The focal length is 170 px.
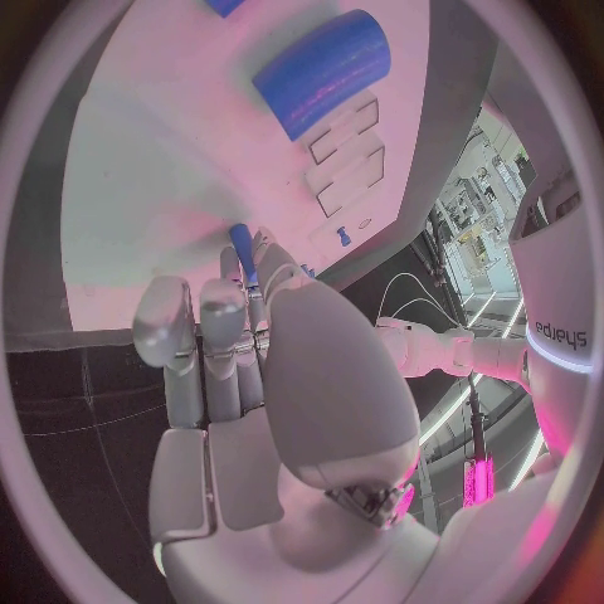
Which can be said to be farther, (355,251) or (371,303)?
(371,303)

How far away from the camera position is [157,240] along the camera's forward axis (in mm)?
104

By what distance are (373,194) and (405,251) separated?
63.4 centimetres

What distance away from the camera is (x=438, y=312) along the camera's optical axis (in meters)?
0.605

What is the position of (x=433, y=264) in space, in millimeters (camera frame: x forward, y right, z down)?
(622, 634, -133)

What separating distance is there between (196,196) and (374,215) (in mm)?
254

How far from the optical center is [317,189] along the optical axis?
12.7cm

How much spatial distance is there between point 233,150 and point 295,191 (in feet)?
0.220

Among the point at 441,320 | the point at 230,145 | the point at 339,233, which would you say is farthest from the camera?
the point at 441,320

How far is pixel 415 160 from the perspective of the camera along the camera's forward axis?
16.2cm

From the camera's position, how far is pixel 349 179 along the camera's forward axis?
0.128 meters

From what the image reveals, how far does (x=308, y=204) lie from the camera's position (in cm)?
16.3

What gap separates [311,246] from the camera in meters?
0.238

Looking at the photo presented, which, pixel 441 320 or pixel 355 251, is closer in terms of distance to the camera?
pixel 355 251

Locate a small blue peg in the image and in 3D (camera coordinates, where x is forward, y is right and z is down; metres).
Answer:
(242, 256), at (0.124, -0.041, -0.028)

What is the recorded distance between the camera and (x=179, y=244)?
0.121 metres

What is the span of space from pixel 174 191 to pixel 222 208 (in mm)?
40

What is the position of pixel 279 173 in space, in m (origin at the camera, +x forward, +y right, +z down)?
(0.117, -0.012, -0.079)
